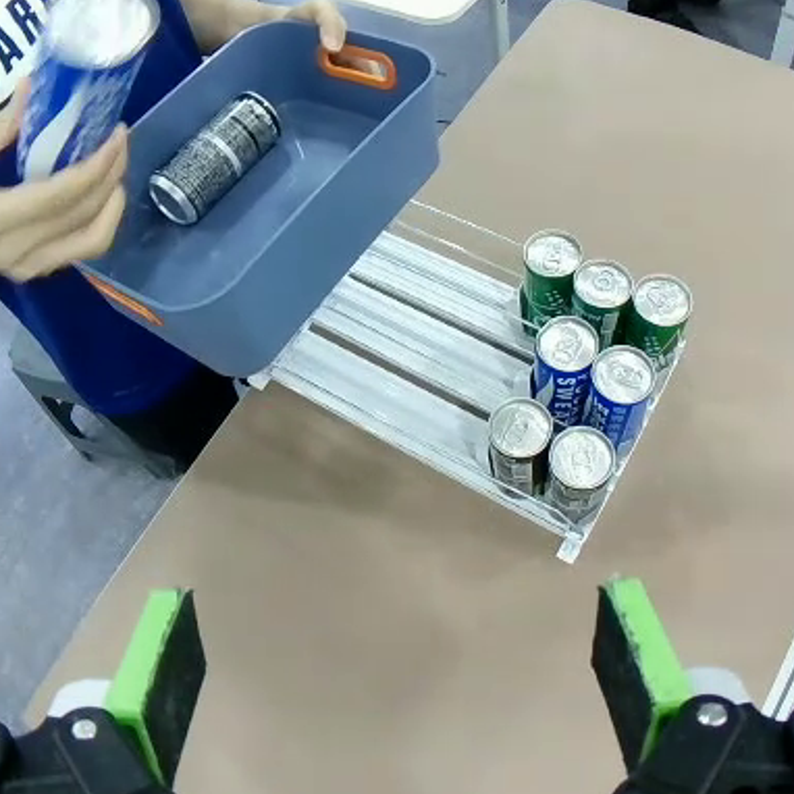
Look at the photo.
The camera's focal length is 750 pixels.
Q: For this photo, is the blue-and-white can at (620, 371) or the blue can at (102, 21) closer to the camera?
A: Going with the blue can.
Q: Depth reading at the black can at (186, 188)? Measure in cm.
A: Its depth is about 54.8 centimeters.
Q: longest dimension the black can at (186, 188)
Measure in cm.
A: Probably 12.3 centimeters.
